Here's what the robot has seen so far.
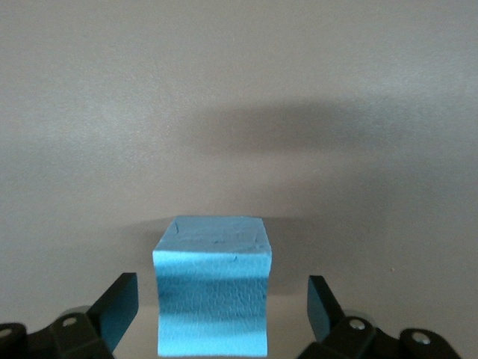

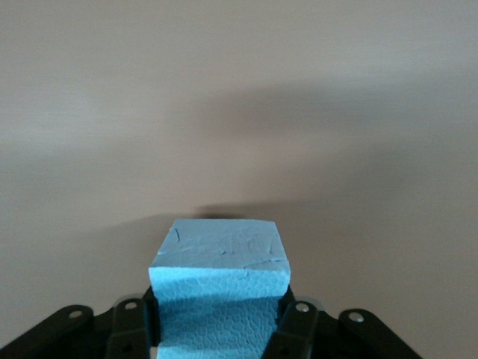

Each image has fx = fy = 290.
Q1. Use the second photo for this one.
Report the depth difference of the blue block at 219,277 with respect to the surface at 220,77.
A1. -4.5 cm

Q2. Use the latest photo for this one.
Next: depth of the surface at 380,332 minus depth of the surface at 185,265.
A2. -2.4 cm

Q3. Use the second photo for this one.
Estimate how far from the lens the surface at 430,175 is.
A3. 19.0 cm

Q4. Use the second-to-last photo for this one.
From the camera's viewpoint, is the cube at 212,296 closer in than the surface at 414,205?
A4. yes

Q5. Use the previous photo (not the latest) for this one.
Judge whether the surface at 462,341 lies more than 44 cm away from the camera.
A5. no

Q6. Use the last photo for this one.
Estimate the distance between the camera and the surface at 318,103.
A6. 17.5 cm

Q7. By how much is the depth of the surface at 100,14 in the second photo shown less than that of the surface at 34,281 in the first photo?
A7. 3.4 cm

